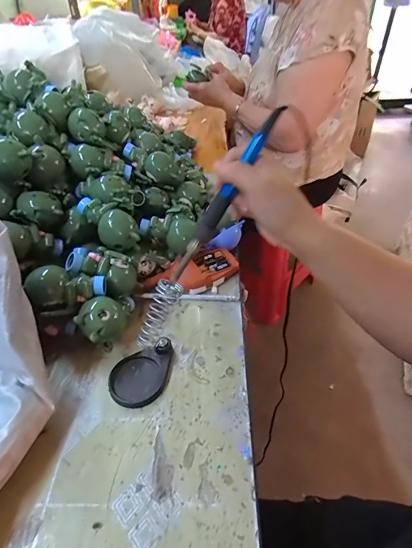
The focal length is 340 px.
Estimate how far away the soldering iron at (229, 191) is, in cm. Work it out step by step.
Edge pixels: (276, 107), (174, 283)
True size parallel to the image plane: about 20.5 cm
Size in pixels = sqrt((276 - 174)^2 + (283 - 107)^2) = 203 px
Depth = focal length * true size / size in pixels = 340 * 20.5 / 203 = 34.3 cm
